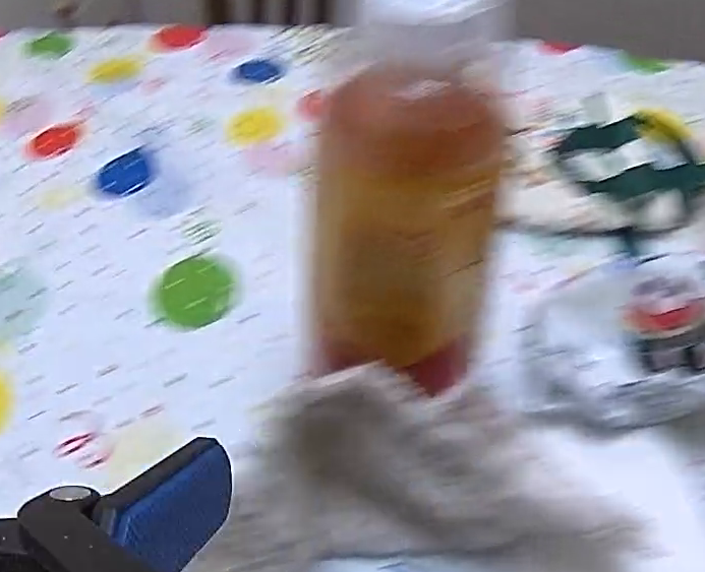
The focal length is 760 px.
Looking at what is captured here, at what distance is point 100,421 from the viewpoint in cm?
32.1

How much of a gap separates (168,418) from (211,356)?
0.04 metres

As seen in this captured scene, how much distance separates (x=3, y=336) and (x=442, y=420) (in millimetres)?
234

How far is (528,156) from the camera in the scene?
44.0 centimetres

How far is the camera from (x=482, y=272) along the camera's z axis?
0.808ft

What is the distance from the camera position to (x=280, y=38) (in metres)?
0.59

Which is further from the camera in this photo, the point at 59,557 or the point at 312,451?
the point at 312,451

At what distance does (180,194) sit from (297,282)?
0.344 feet

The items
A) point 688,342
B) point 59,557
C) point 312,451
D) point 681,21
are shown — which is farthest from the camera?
point 681,21

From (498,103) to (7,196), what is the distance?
338 mm

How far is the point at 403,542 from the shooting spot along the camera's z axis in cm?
27.1

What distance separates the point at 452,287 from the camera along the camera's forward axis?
241 millimetres

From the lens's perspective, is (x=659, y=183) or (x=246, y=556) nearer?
(x=246, y=556)

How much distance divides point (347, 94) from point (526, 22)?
45.87 inches

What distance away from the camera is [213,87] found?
534 millimetres

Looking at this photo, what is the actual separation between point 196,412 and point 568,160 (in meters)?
0.26

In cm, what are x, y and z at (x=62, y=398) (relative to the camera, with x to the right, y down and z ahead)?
(-13.3, 5.1, 32.9)

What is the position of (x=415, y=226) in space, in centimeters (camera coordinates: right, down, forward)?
(1.8, -1.8, 22.4)

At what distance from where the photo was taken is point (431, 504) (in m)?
0.26

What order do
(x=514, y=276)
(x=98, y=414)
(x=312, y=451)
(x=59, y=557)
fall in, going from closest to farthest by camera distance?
(x=59, y=557)
(x=312, y=451)
(x=98, y=414)
(x=514, y=276)

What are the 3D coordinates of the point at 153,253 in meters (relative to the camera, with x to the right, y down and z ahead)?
(-0.108, -0.017, 0.402)

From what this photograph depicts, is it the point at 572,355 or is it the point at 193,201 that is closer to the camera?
the point at 572,355

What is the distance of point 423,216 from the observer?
22.2 centimetres
